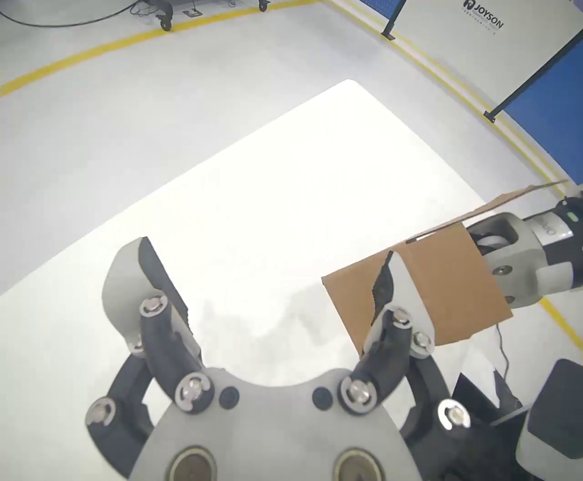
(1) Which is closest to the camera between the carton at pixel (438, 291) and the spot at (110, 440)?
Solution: The spot at (110, 440).
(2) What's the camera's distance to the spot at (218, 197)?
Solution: 359 millimeters.
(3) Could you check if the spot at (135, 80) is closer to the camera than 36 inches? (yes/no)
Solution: No.
